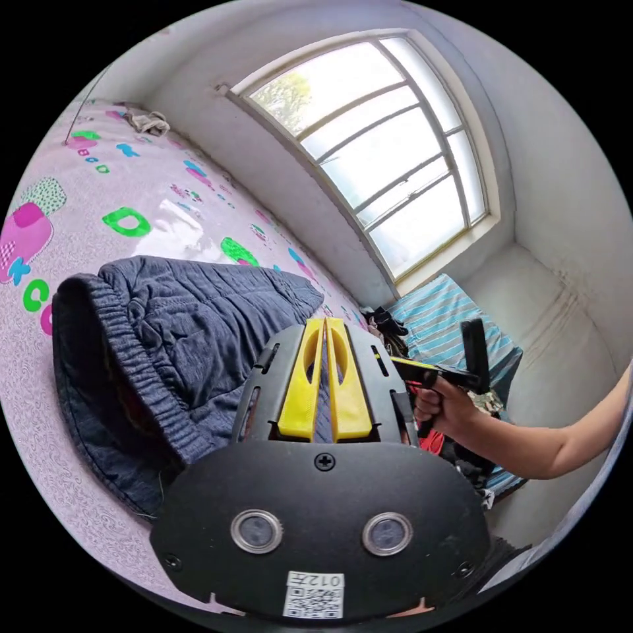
nearest pick (point (432, 252), point (354, 244)): point (354, 244)
direct distance point (432, 252)–point (374, 177): 4.6 ft
point (374, 177) distance from viewpoint: 4.9 ft
point (421, 298) distance from lens: 7.3 ft
camera-to-point (409, 165) distance: 4.6 ft
range to point (383, 242): 6.7 ft
sensor-to-point (436, 351) distance: 5.8 ft
